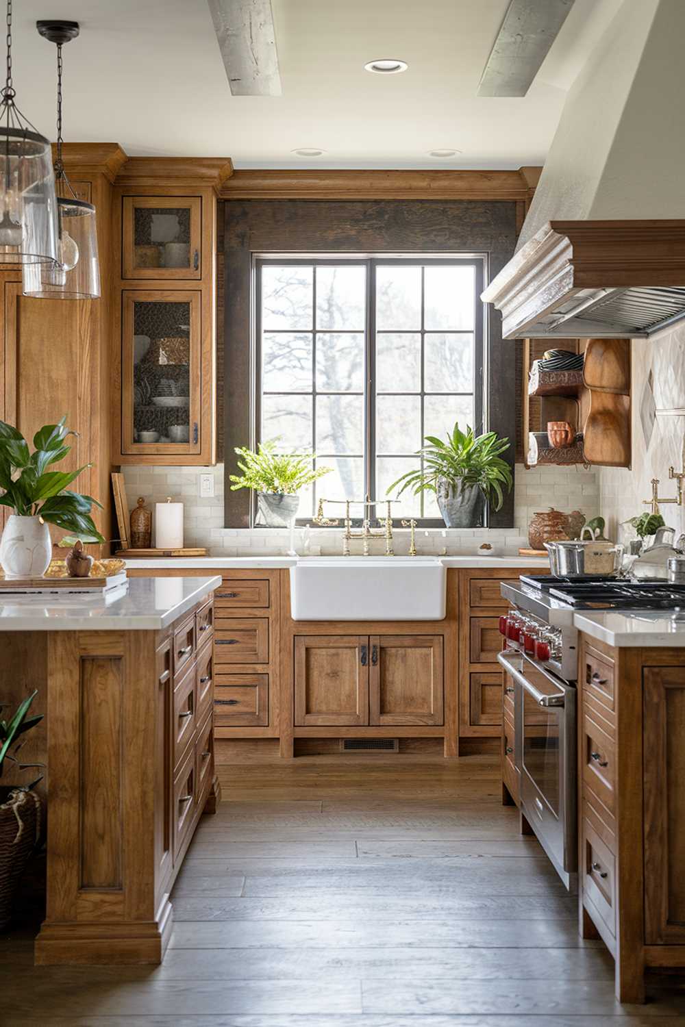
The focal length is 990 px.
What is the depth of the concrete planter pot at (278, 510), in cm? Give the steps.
Opposite edges: (257, 505), (299, 505)
Physical size ≈ 22.5 cm
Apparent size = 299 - 257 = 42 px
Depth = focal length * physical size / apparent size = 990 * 22.5 / 42 = 530.4 cm
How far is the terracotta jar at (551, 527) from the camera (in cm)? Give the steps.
Opposite edges: (543, 511), (543, 551)
Physical size ≈ 21.0 cm
Apparent size = 551 - 511 = 40 px
Depth = focal length * physical size / apparent size = 990 * 21.0 / 40 = 519.8 cm
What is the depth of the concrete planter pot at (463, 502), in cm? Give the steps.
Opposite edges: (459, 482), (459, 528)
Physical size ≈ 25.5 cm
Apparent size = 528 - 482 = 46 px
Depth = focal length * physical size / apparent size = 990 * 25.5 / 46 = 548.8 cm
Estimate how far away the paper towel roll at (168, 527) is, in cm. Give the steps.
Opposite edges: (169, 498), (169, 550)
Physical size ≈ 28.0 cm
Apparent size = 550 - 498 = 52 px
Depth = focal length * physical size / apparent size = 990 * 28.0 / 52 = 533.1 cm
